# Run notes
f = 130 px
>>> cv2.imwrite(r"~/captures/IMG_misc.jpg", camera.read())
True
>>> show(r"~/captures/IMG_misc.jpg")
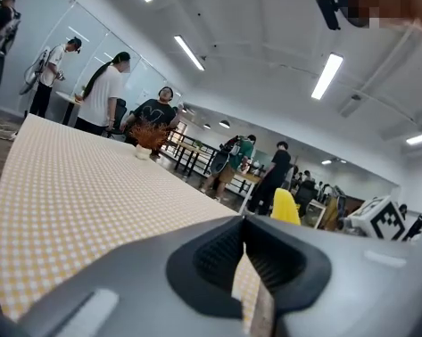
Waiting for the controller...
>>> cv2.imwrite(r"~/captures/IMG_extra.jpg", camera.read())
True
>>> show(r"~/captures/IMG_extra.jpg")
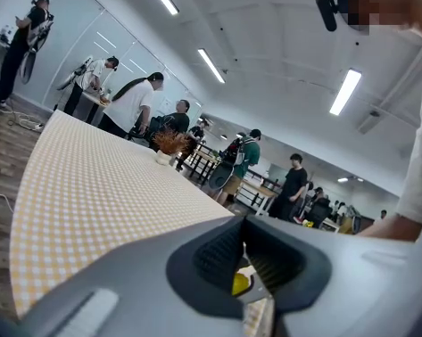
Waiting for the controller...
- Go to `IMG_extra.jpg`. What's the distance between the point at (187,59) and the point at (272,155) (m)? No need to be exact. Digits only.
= 4.5
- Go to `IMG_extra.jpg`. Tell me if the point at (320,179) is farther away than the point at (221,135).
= no
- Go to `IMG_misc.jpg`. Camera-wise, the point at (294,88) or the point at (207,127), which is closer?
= point at (294,88)
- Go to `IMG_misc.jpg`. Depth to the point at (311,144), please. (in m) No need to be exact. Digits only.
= 2.9
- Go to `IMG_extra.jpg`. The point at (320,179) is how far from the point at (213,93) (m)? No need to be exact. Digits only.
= 5.6
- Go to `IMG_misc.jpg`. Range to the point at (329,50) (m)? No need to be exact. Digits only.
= 1.3
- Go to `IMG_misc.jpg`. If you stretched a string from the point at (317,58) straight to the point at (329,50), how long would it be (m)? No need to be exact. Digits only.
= 0.4
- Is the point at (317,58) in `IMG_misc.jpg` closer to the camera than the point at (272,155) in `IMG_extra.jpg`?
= yes
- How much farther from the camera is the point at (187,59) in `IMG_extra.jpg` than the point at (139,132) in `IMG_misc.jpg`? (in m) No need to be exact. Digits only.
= 2.4
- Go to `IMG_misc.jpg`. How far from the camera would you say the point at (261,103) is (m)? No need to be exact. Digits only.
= 3.5
